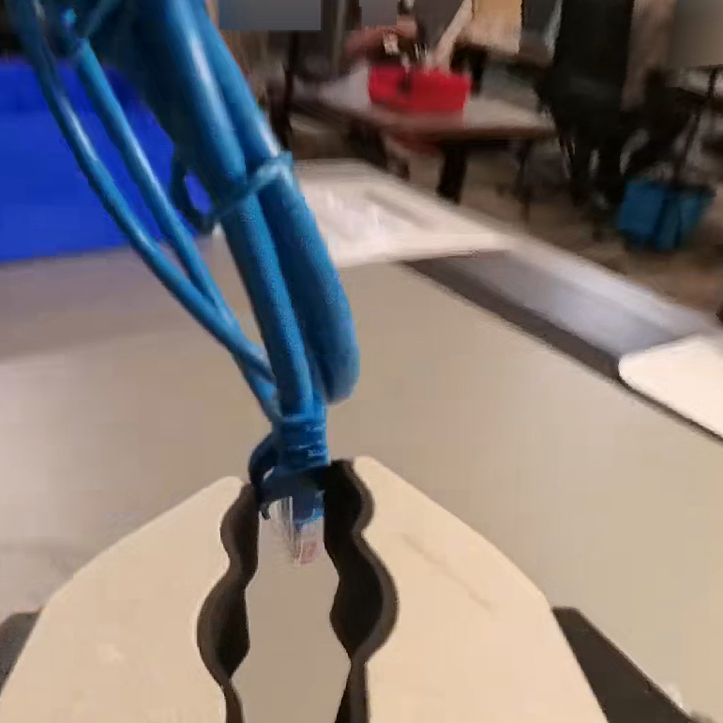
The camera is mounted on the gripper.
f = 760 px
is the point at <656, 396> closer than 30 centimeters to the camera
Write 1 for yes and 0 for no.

0

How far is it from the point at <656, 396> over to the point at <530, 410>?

9.8 centimeters

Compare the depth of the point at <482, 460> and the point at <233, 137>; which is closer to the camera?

the point at <233, 137>

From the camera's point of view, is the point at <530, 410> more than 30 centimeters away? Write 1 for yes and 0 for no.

1

